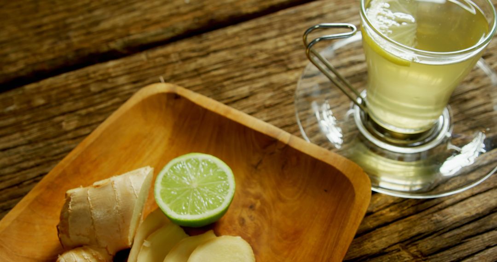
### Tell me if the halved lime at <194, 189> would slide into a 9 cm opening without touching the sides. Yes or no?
yes

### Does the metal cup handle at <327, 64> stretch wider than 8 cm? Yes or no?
no

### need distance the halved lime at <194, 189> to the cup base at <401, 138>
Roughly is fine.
14 cm

